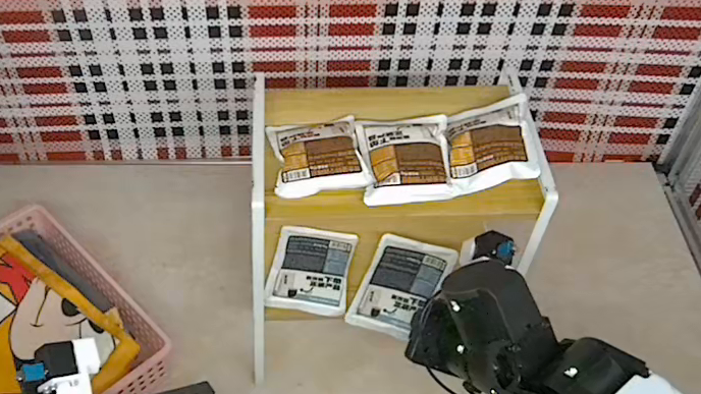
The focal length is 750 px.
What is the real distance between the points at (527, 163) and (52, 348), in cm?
47.3
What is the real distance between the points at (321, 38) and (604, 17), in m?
0.411
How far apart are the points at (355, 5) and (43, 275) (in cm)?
57.3
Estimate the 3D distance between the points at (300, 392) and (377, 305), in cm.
19.8
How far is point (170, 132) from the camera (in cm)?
126.0
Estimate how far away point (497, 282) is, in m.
0.605
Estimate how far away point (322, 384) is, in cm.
97.4
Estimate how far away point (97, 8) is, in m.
1.059
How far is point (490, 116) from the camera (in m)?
0.781
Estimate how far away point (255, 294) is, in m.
0.819
